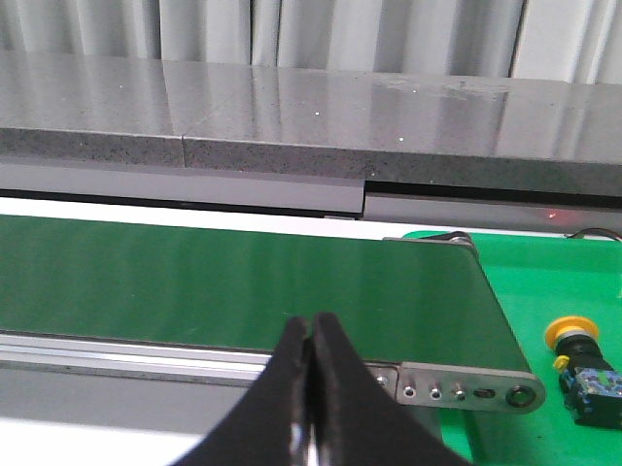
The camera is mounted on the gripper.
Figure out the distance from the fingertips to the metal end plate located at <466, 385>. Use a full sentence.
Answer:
Measured from the fingertips, the metal end plate is 185 millimetres away.
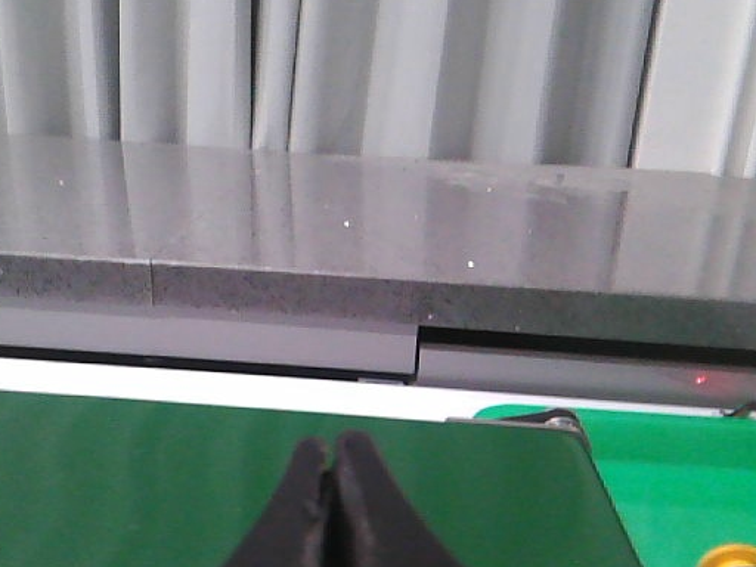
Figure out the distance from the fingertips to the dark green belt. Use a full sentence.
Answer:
Measured from the fingertips, the dark green belt is 257 millimetres away.
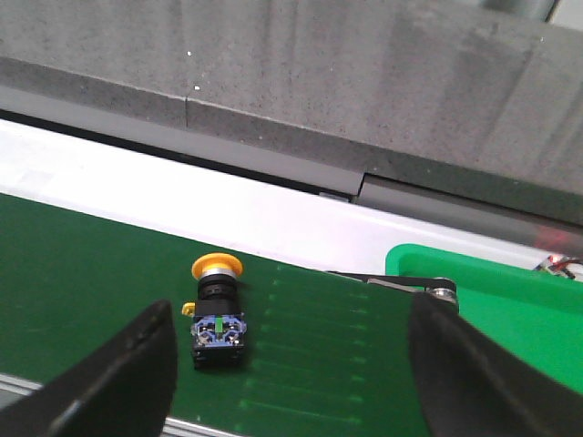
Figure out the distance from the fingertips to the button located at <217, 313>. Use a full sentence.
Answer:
Measured from the fingertips, the button located at <217, 313> is 193 millimetres away.
